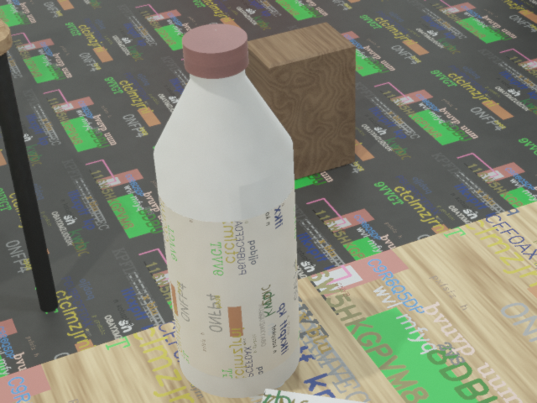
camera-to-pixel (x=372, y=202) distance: 1.81m
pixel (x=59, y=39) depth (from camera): 2.37m
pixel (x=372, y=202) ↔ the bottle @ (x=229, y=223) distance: 1.32m
